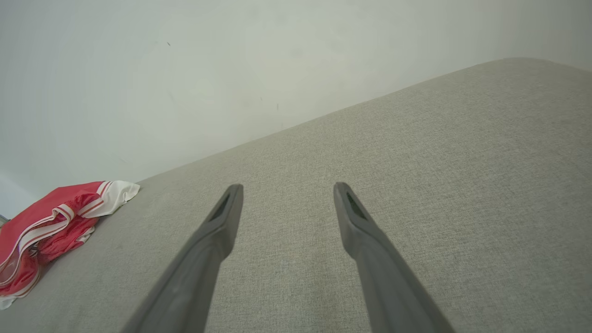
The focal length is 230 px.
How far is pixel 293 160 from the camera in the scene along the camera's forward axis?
1.138 ft

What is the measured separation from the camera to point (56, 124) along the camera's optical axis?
701 millimetres

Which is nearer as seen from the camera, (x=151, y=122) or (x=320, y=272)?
(x=320, y=272)

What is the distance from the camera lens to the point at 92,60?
1.922 ft

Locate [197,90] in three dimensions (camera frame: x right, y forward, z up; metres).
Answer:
(-0.268, 0.621, 0.204)

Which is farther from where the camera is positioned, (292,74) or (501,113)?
(292,74)

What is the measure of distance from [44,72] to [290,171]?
816 mm

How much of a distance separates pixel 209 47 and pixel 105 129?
45.2 centimetres

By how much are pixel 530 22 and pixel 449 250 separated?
0.669m

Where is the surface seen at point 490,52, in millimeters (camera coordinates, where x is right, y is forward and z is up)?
(480, 537, 278)

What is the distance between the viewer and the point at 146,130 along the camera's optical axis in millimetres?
698

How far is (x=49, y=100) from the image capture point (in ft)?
2.148

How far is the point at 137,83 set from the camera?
61.8cm

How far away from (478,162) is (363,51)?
0.427 metres

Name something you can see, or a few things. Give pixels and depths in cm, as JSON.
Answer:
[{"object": "jersey", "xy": [51, 222], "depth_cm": 39.2}, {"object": "cushion", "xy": [462, 162], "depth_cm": 23.1}]

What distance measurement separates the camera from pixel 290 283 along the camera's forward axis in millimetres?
205

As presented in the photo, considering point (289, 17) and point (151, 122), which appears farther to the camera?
point (151, 122)

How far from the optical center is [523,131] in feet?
0.770
